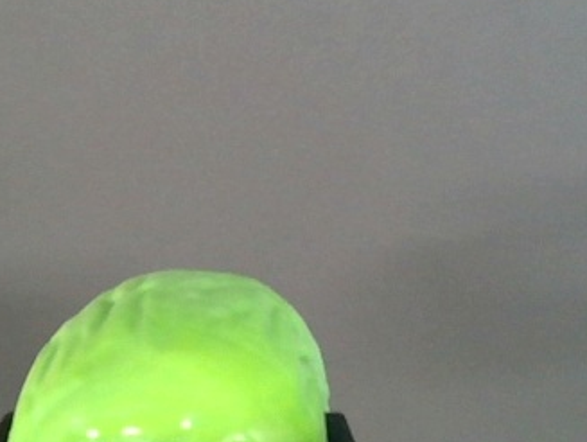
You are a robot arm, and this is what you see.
(1) What's the depth to the point at (210, 184)?
Solution: 36.7 centimetres
(2) Okay, the point at (178, 435) versus the point at (420, 101): which one's closer to the camera?
Solution: the point at (178, 435)
(3) What is the depth value of the point at (550, 171)?
Solution: 39.2 centimetres
(4) Pick the nearer of the point at (128, 184) and the point at (121, 302).
Solution: the point at (121, 302)
(5) Straight-line distance, the point at (121, 302) to the point at (128, 184)?
Solution: 22.3 centimetres
(6) Work out how far the point at (266, 139) is from the camera's viewpoint.
Solution: 36.5 centimetres
